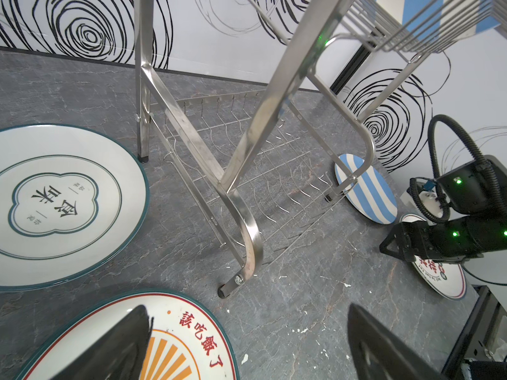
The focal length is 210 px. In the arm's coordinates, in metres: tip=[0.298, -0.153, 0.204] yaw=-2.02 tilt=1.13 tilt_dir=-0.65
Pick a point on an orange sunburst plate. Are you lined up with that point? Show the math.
Orange sunburst plate: at (178, 342)
Spot straight below the gripper: (179, 340)
Gap right in the picture: about 0.000 m
Gap up in the picture: about -0.002 m
Picture right, in the arm's axes = (cos(yaw), sin(yaw)) = (cos(-2.02), sin(-2.02)) = (-0.434, -0.901)
Picture up, in the arm's axes = (-sin(yaw), cos(yaw)) = (0.901, -0.434)
Move = gap right * picture right + gap up * picture up = 0.000 * (-0.434, -0.901) + (-0.002) * (0.901, -0.434) = (-0.002, 0.001) m
New position = tip + move = (0.298, -0.153) + (-0.002, 0.001) = (0.296, -0.152) m
Distance to move = sqrt((-0.002)^2 + 0.001^2) = 0.002 m
Lined up (within 0.02 m)? 0.002 < 0.02, so yes
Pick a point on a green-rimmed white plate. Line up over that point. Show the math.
Green-rimmed white plate: at (42, 207)
Spot straight below the gripper: (179, 340)
Gap right in the picture: about -0.178 m
Gap up in the picture: about 0.118 m
Picture right, in the arm's axes = (cos(yaw), sin(yaw)) = (cos(-2.02), sin(-2.02)) = (-0.434, -0.901)
Picture up, in the arm's axes = (-sin(yaw), cos(yaw)) = (0.901, -0.434)
Move = gap right * picture right + gap up * picture up = -0.178 * (-0.434, -0.901) + 0.118 * (0.901, -0.434) = (0.184, 0.109) m
New position = tip + move = (0.298, -0.153) + (0.184, 0.109) = (0.482, -0.044) m
Distance to move = sqrt(0.184^2 + 0.109^2) = 0.214 m
Lined up to begin with (within 0.02 m)? 0.214 >= 0.02, so no
